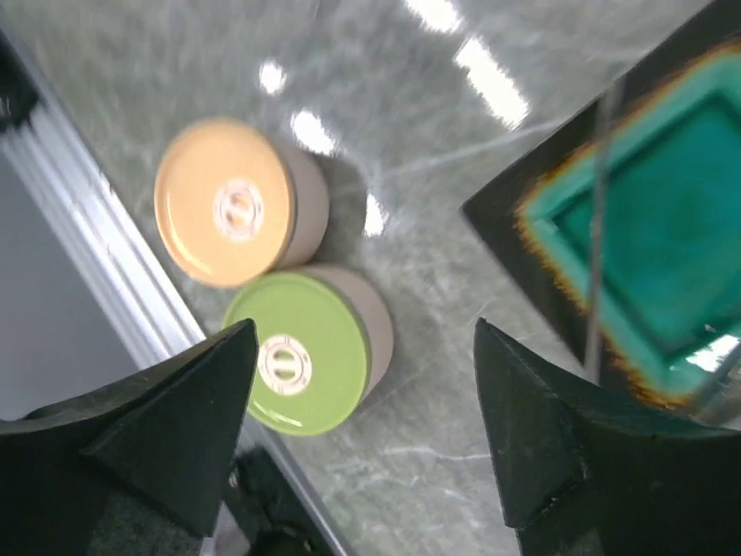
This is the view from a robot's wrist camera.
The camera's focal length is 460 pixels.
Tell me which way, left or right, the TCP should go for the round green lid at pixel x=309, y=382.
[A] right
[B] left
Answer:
[B] left
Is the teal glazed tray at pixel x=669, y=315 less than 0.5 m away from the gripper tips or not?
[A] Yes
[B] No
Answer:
[A] Yes
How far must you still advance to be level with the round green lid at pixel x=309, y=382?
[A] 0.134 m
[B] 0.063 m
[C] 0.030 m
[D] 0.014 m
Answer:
[B] 0.063 m
